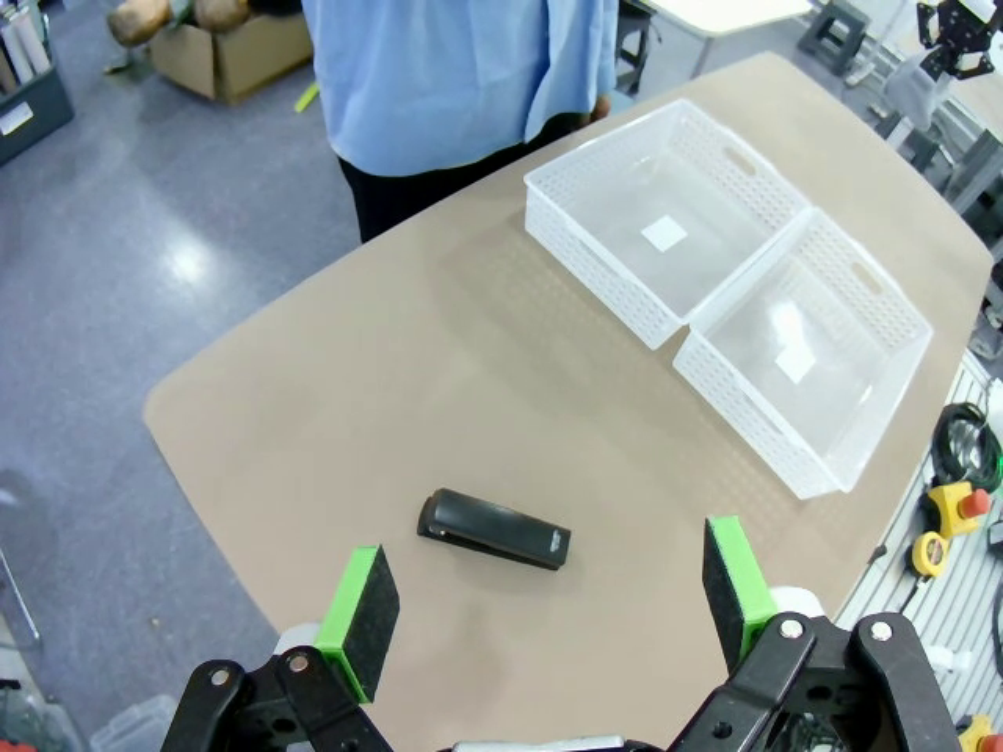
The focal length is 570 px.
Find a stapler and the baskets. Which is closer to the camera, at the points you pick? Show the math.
Stapler: pixel (496, 531), depth: about 41.3 cm
Baskets: pixel (605, 282), depth: about 54.4 cm
Comparison: 41.3 < 54.4
Closer to the camera: stapler
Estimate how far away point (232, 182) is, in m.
1.717
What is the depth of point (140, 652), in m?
1.074
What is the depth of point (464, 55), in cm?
52.8
